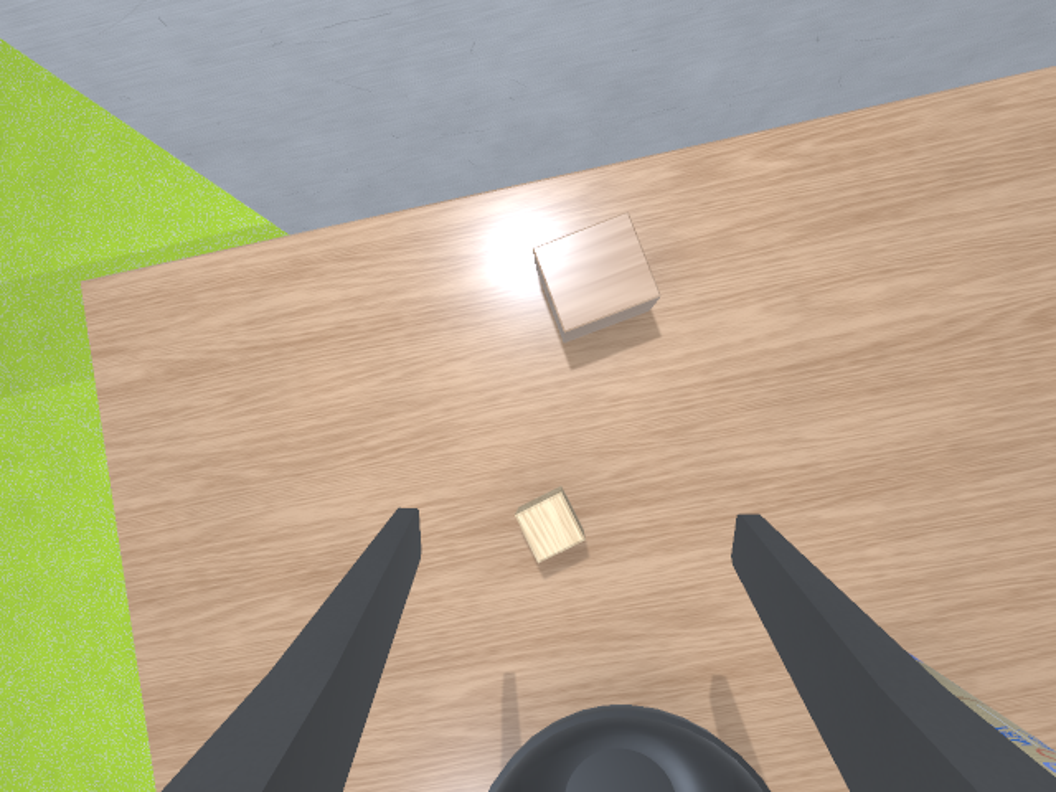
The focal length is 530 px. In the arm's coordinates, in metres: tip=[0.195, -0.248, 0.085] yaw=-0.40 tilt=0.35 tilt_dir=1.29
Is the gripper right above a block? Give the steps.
Block: at (550, 523)
Going straight down, the gripper lands at: (567, 470)
Error right in the picture ≈ -0.009 m
Error up in the picture ≈ -0.025 m
Picture right, in the arm's axes = (cos(yaw), sin(yaw)) = (cos(-0.40), sin(-0.40)) = (0.921, -0.389)
Picture up, in the arm's axes = (-sin(yaw), cos(yaw)) = (0.389, 0.921)
Move = error right × picture right + error up × picture up = -0.009 × (0.921, -0.389) + (-0.025) × (0.389, 0.921) = (-0.018, -0.020) m
Target = tip + move = (0.195, -0.248) + (-0.018, -0.020) = (0.177, -0.268) m
Length of the move = √((-0.018)² + (-0.020)²) = 0.027 m
Lined up (within 0.02 m)? 0.027 ≥ 0.02, so no
